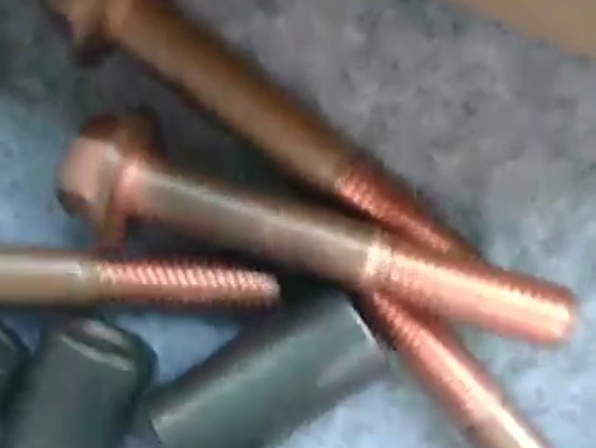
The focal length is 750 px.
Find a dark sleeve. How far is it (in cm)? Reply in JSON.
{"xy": [258, 389], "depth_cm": 11.4}
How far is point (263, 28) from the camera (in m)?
0.112
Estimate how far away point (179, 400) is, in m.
0.115
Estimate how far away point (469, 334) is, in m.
0.121
